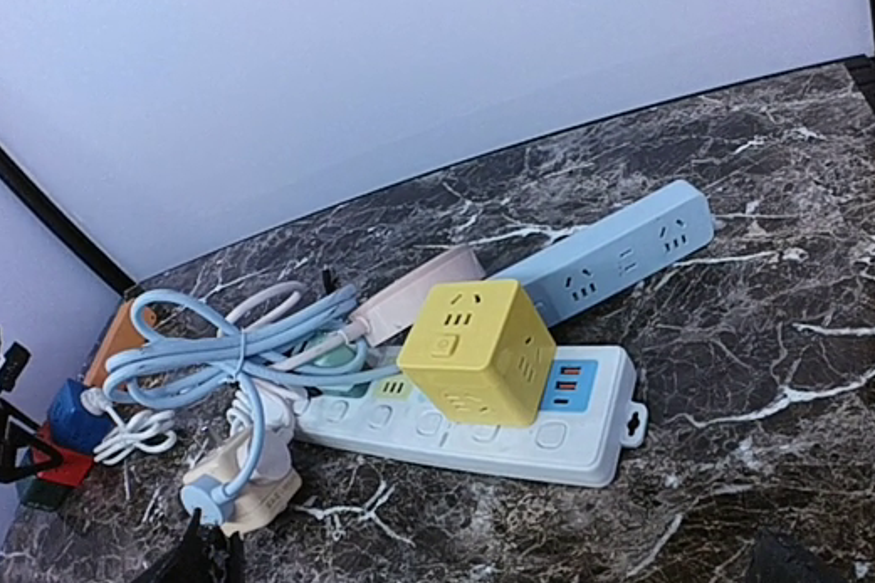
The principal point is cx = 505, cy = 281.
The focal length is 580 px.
**Question:** In inches, how far is the yellow cube plug from the fingertips along x, y and z, given camera axes x right, y down, z forward? Positive values mean it lies in that axis's positive direction from the fingertips.
**Answer:** [-0.5, -0.7, 7.5]

**Question:** Position of the white power strip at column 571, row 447 w.r.t. the fingertips, camera axes x right, y down, z forward, in inches.
**Answer:** [1.4, 1.4, 7.9]

